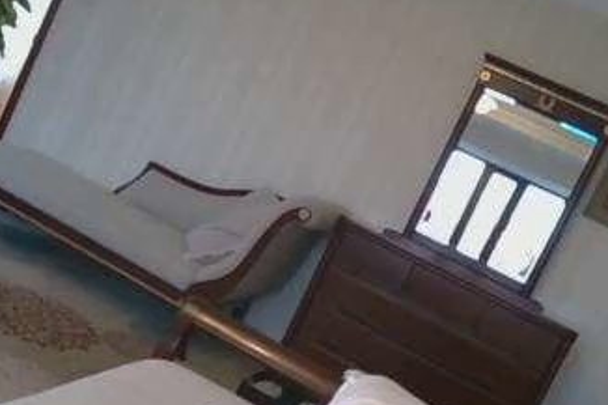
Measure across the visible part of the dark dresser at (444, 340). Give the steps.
True span ~ 112.5 cm
Edge pixels: (316, 277), (545, 391)
Span in the image = sqrt((545 - 316)**2 + (391 - 277)**2) = 256 px
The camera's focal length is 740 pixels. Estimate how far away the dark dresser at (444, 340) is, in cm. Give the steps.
Distance from the camera = focal length * true span / span in the image = 740 * 112.5 / 256 = 325.2 cm
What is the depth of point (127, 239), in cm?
327.0
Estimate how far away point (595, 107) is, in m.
3.508
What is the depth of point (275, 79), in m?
3.892
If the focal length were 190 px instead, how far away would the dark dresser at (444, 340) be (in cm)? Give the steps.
Distance from the camera = focal length * true span / span in the image = 190 * 112.5 / 256 = 83.5 cm
